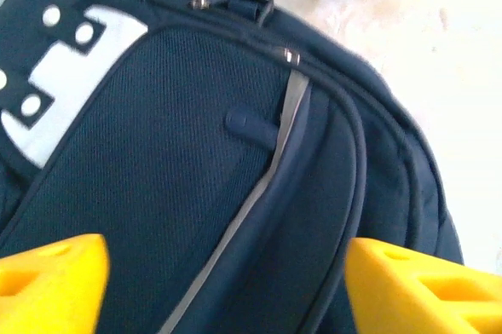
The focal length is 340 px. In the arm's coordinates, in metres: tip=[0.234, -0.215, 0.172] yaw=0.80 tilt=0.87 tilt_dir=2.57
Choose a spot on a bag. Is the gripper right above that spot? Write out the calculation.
Bag: at (145, 106)
Where the gripper would land: (254, 260)
Offset right in the picture ≈ -0.058 m
Offset up in the picture ≈ 0.080 m
Picture right, in the arm's axes = (cos(yaw), sin(yaw)) = (cos(0.80), sin(0.80)) = (0.697, 0.717)
Picture up, in the arm's axes = (-sin(yaw), cos(yaw)) = (-0.717, 0.697)
Move = offset right × picture right + offset up × picture up = -0.058 × (0.697, 0.717) + 0.080 × (-0.717, 0.697) = (-0.098, 0.014) m
Target = tip + move = (0.234, -0.215) + (-0.098, 0.014) = (0.136, -0.201) m
Length of the move = √((-0.098)² + 0.014²) = 0.099 m
Lined up (within 0.02 m)? 0.099 ≥ 0.02, so no
